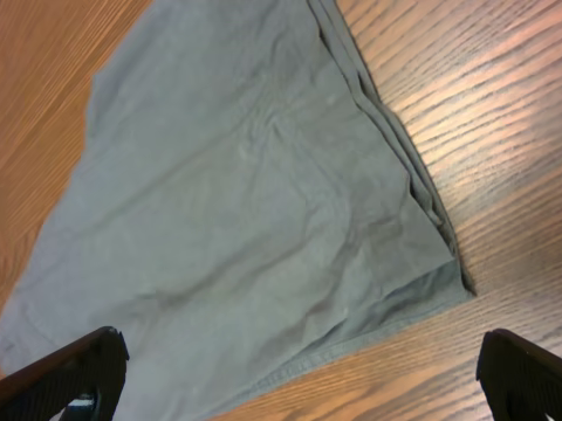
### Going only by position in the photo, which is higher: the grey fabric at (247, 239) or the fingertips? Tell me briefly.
In the photo, the grey fabric at (247, 239) appears higher than the fingertips.

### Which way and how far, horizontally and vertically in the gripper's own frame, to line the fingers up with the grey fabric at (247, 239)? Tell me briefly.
Shift 45 millimeters left and 79 millimeters down.

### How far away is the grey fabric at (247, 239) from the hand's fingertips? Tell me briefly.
It's 217 millimeters.

